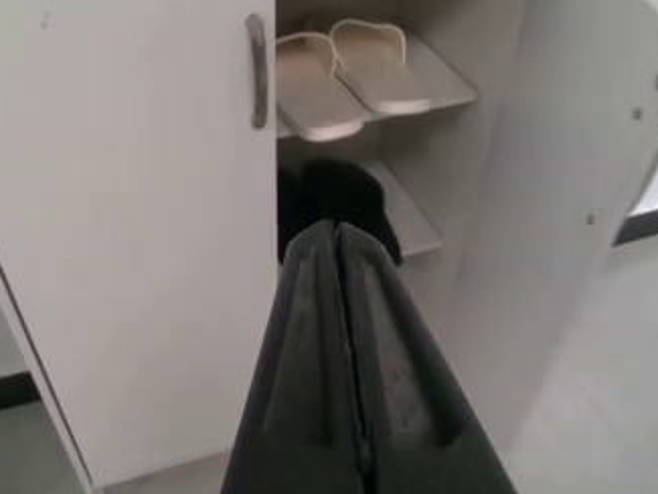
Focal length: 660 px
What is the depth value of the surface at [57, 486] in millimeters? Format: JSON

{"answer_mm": 1004}

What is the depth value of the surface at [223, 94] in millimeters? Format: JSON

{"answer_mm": 554}

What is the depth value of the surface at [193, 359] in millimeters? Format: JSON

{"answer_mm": 759}

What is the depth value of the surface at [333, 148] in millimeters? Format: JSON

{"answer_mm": 990}

